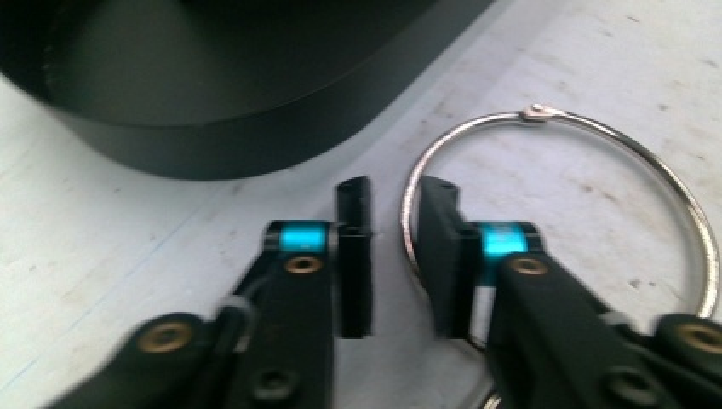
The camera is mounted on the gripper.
Input: Is the spot at pixel <429, 29> or is the spot at pixel <292, 50> the farther one from the camera? Format: JSON
Output: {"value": "spot at pixel <292, 50>"}
Input: The spot at pixel <327, 207> — depth in millimetres? Format: JSON
Output: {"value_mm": 114}
Input: Is it the spot at pixel <28, 172> or the spot at pixel <48, 375> that's closer to the camera? Format: JSON
Output: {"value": "spot at pixel <48, 375>"}
Input: Checking: how far is the spot at pixel <48, 375> from the spot at pixel <234, 195> in millimetres? Format: JSON
Output: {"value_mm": 66}
Input: Along the viewing direction, how far away is the spot at pixel <234, 195> in millimetres? Format: JSON
Output: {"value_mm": 117}
Input: the depth at the spot at pixel <647, 283> in millimetres? Format: JSON
Output: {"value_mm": 103}
Input: How far off is the spot at pixel <647, 283> from the spot at pixel <292, 50> in millimetres? Format: JSON
Output: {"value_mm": 141}
